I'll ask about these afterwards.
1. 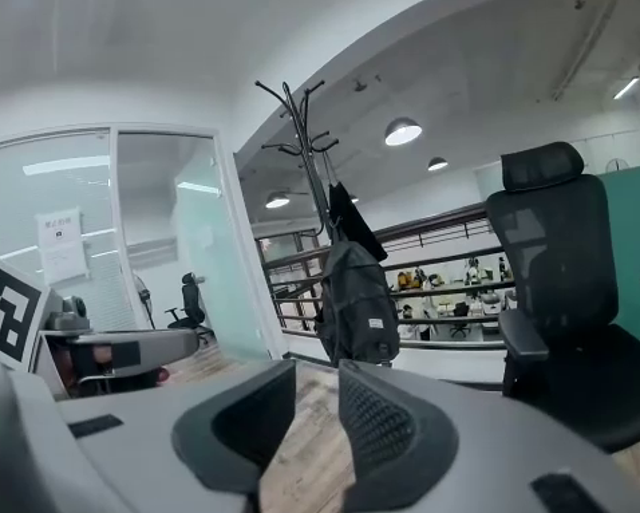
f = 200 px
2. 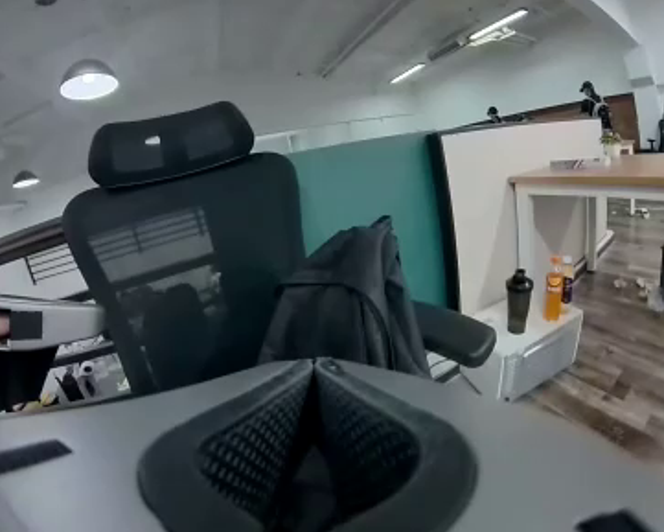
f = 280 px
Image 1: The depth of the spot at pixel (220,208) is 1.81m.
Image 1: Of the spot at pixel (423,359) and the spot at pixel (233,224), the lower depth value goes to the spot at pixel (423,359).
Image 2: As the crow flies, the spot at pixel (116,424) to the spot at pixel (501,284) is 1.33m.
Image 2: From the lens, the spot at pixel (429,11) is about 3.36m away.
